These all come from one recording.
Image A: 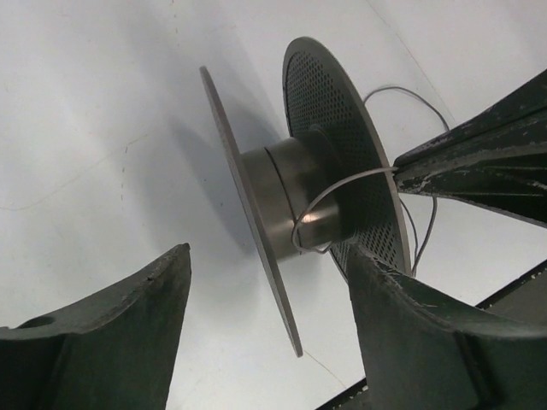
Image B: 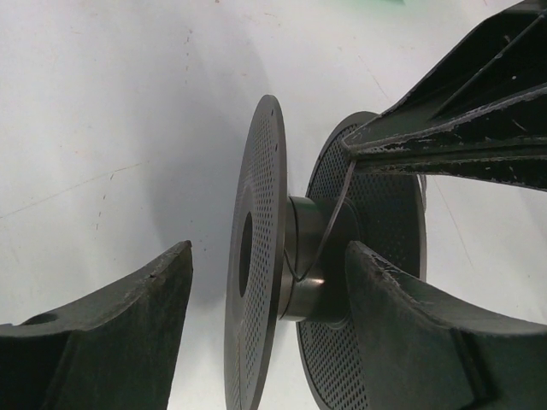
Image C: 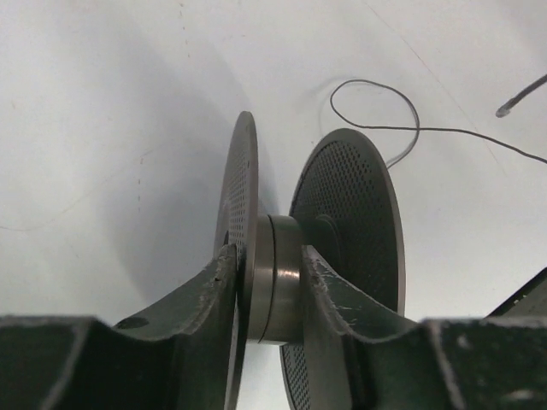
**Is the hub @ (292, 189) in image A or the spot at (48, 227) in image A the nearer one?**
the hub @ (292, 189) in image A

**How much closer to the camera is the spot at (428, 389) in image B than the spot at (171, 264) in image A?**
1.8 inches

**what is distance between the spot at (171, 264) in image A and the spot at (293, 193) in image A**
4.3 inches

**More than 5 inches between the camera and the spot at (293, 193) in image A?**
yes

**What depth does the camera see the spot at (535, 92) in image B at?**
4.1 inches

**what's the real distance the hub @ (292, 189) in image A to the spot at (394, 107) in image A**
8.7 inches

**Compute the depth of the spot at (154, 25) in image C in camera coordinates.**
14.5 inches

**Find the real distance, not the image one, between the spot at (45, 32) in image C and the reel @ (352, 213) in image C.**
13.9 inches

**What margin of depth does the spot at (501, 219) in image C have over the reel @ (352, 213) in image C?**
7.3 inches

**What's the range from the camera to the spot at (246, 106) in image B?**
14.5 inches

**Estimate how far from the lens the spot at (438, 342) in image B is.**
2.6 inches

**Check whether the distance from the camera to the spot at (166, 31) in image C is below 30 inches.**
yes

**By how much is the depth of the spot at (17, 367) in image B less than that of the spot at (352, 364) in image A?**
12.1 inches

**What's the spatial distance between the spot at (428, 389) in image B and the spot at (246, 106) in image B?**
13.0 inches

